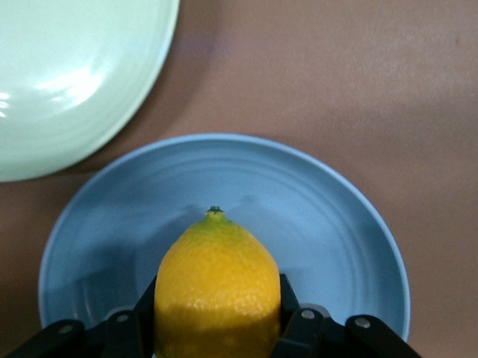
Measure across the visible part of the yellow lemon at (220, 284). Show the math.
True span: about 5.2 cm
Opposite edges: (155, 284), (280, 284)
Span in pixels = 280 - 155 = 125 px
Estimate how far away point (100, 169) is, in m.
0.165
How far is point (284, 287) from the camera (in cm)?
13.8
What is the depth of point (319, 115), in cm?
15.3
